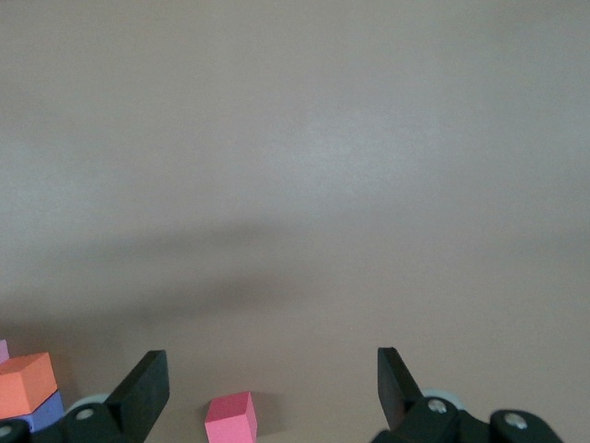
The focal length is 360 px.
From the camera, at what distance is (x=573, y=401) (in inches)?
22.43

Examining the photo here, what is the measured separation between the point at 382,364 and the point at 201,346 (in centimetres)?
46.2

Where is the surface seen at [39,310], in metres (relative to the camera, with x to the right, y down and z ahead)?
(-0.390, 0.133, 0.535)

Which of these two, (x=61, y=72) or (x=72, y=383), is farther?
(x=72, y=383)

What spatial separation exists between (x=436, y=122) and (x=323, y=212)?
0.214 m

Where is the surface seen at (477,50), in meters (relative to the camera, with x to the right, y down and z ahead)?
(0.264, -0.252, 0.516)

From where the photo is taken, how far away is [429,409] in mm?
103

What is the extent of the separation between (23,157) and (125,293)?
24.7 cm

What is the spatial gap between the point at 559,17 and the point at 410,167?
302 millimetres

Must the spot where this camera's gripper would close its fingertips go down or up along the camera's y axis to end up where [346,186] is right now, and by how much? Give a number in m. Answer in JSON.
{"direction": "up", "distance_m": 0.113}

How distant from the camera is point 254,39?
0.507 meters

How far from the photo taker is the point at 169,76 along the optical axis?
508 mm

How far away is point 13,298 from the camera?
532 millimetres

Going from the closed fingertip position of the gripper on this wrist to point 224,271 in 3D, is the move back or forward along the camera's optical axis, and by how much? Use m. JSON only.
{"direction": "forward", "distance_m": 0.373}

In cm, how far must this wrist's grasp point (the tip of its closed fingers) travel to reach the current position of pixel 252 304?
38.8

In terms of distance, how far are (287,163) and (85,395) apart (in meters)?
0.475

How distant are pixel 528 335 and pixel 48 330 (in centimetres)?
74.5

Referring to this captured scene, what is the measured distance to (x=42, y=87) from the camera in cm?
50.5

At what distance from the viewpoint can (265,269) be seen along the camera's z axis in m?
0.538

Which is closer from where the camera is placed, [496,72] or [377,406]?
[496,72]

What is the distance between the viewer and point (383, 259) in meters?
0.541

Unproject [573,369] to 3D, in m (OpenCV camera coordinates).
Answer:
(0.442, 0.234, 0.565)

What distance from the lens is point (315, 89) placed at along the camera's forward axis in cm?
51.6

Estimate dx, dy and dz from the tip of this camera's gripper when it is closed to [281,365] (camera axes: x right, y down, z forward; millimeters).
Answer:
(-13, 162, 388)
